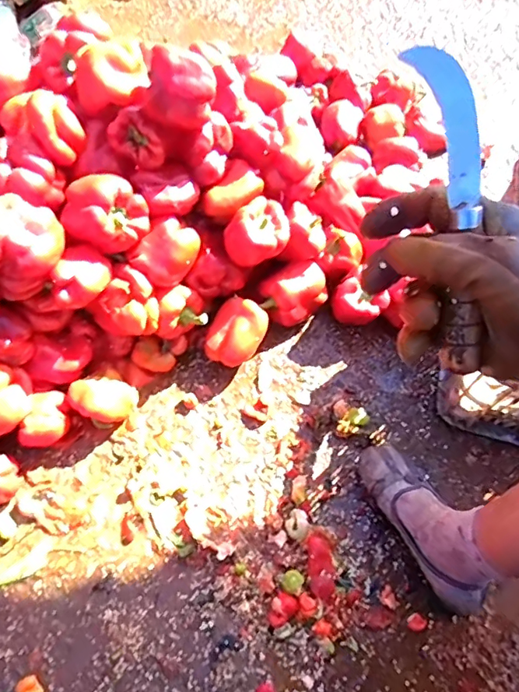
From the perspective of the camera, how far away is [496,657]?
63.0 cm

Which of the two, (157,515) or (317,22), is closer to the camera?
(157,515)

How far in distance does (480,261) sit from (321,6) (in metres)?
1.530

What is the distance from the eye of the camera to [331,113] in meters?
1.095

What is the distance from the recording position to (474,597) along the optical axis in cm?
60.2

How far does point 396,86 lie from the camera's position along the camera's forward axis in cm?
114.5

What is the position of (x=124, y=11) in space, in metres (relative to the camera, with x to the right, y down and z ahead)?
(-0.389, -0.961, 1.426)

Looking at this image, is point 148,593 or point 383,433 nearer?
point 148,593

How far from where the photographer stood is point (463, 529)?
57.7 centimetres

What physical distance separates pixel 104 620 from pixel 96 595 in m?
0.035

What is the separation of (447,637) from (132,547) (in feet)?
1.471

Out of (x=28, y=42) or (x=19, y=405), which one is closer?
(x=19, y=405)

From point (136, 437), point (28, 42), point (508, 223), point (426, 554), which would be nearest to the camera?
point (508, 223)

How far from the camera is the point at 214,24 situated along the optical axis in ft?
4.578

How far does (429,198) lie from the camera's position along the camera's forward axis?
11.17 inches

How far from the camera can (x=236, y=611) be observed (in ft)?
2.144

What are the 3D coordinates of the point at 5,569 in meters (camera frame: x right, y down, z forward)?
(-0.356, 0.314, 0.680)

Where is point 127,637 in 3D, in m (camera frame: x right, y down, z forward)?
(-0.176, 0.388, 0.643)

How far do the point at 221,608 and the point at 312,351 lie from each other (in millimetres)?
422

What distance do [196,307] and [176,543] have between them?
1.179 feet

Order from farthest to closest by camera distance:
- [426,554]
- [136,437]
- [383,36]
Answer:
[383,36] > [136,437] > [426,554]

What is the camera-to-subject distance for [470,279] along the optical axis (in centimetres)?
25.3

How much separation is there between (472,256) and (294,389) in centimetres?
58.1
